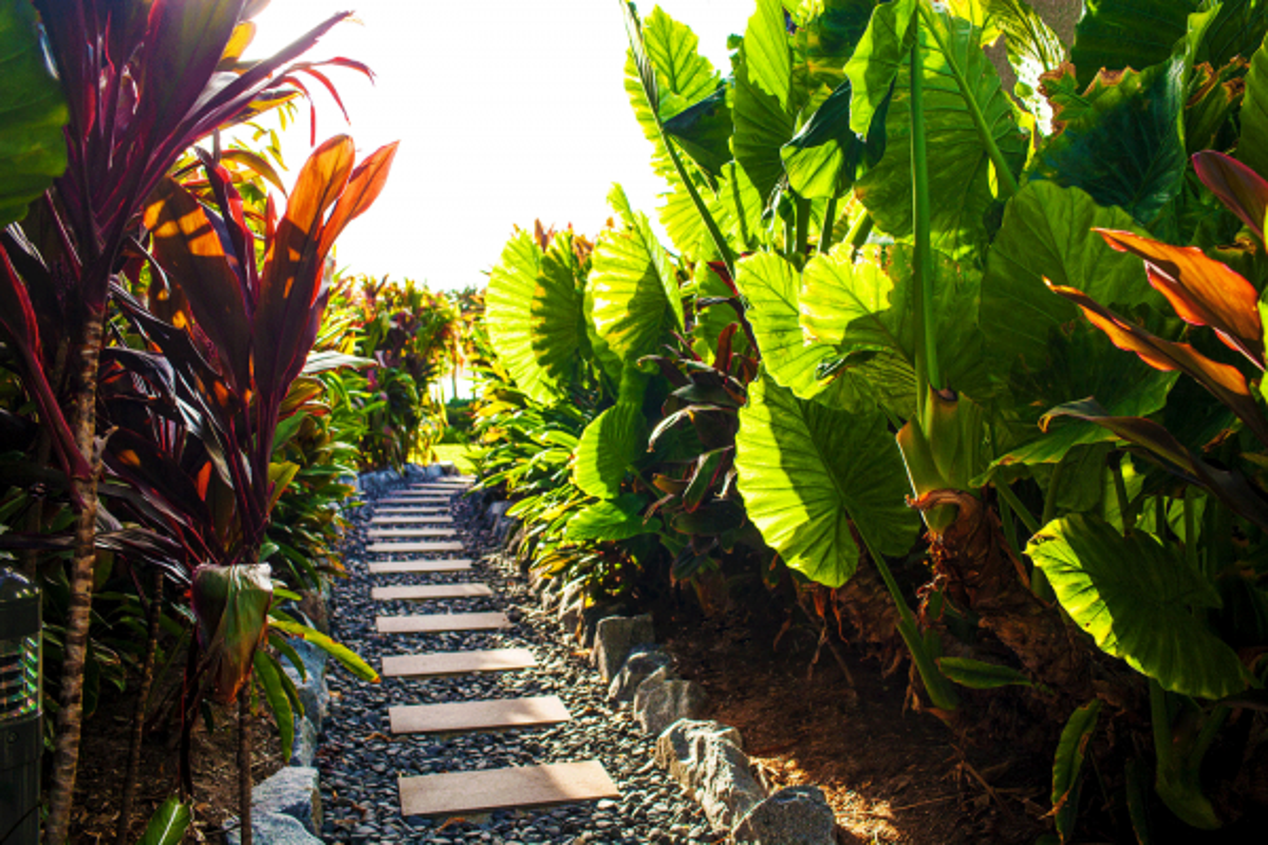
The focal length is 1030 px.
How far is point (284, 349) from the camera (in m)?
2.122
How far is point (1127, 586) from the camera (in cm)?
181.5
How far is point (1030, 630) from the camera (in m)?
2.027
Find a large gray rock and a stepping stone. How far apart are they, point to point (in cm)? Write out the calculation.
Large gray rock: at (711, 770), depth ~ 288.4 cm
Stepping stone: at (506, 789), depth ~ 305.0 cm
Gap in the image plane ~ 60.2 cm
Depth gap = 305.0 - 288.4 = 16.6 cm
Total distance = sqrt(gap in the image plane**2 + depth gap**2) = sqrt(60.2**2 + 16.6**2) = 62.4 cm
